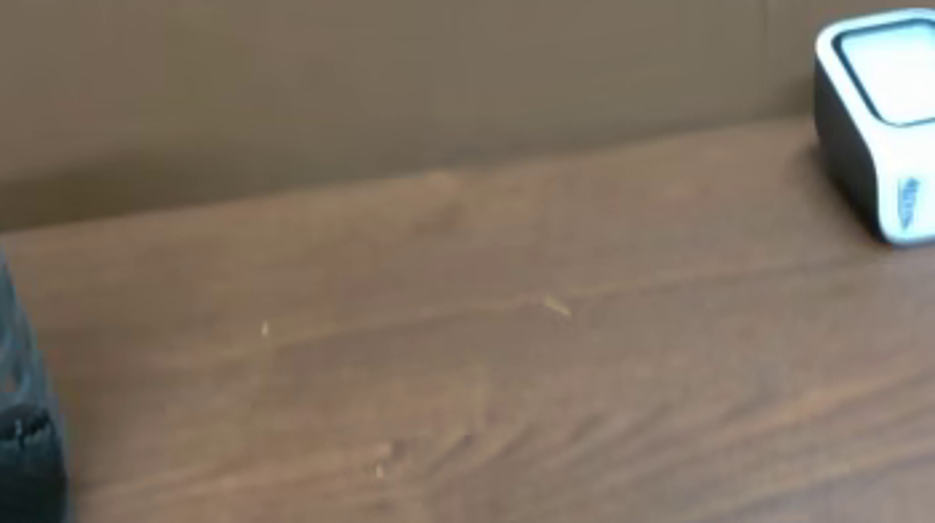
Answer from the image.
claw tip to the white box-shaped scanner distance (cm): 45
